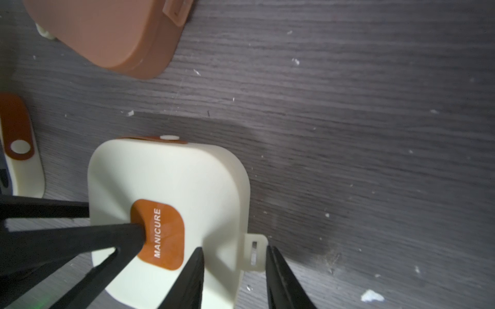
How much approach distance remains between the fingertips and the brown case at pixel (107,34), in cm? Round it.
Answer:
5 cm
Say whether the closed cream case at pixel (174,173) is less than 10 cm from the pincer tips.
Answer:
Yes
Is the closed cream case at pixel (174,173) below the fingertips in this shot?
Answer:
No
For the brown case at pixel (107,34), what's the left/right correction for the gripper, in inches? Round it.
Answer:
3 in to the left
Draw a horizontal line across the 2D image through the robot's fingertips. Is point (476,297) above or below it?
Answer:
Below
